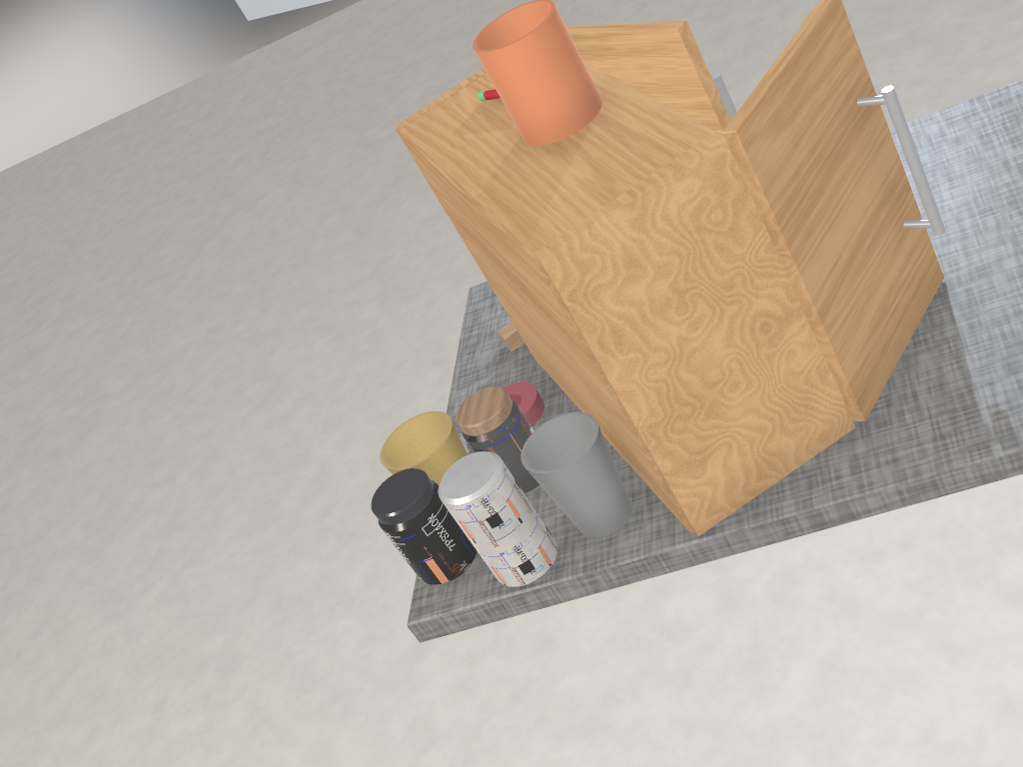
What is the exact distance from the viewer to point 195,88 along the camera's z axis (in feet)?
20.034

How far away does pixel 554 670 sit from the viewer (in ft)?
7.685

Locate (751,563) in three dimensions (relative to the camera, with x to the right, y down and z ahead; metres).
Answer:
(0.411, 0.309, 2.313)

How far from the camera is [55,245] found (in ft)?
17.612

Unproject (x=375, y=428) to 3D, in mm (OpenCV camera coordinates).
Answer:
(-324, 108, 3211)

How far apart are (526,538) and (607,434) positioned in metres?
0.157

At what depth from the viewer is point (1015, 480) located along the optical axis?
217.8cm

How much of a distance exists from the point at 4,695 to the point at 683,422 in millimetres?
2451

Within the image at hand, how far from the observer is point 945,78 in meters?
3.187

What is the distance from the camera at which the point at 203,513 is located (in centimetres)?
328.9

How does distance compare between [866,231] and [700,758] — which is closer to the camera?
[866,231]

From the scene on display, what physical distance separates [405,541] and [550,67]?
45.9cm

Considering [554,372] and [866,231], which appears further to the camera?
[554,372]

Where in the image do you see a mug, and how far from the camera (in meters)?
(537,73), 1.137 meters

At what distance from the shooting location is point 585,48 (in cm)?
134.7

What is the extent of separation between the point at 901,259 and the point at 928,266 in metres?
0.054

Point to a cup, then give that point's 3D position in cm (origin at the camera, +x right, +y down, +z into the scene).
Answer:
(581, 479), at (6.3, 8.6, 120.8)

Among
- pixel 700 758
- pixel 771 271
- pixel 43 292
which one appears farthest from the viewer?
pixel 43 292

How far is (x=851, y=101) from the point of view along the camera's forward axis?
116.2 centimetres
